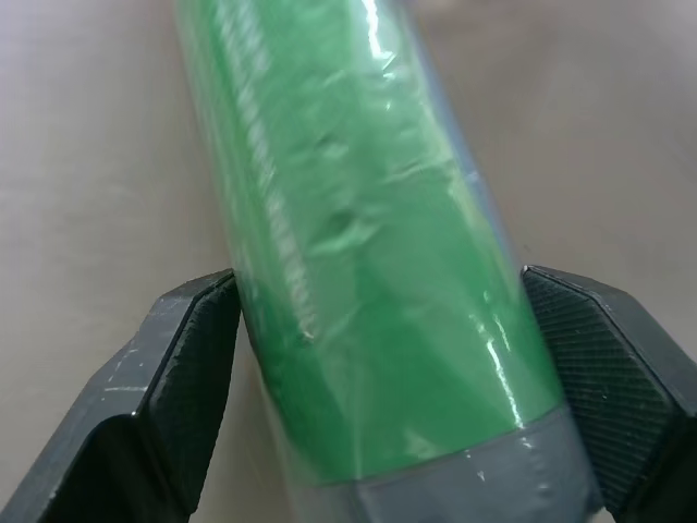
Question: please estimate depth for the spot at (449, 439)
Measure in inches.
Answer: 2.5

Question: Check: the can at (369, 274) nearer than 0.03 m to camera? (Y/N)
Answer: N

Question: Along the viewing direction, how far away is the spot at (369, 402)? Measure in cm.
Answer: 6.4

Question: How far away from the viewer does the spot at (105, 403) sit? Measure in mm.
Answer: 57

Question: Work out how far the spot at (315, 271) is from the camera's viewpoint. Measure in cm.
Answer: 7.0

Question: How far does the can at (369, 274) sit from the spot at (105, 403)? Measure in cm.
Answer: 4.1

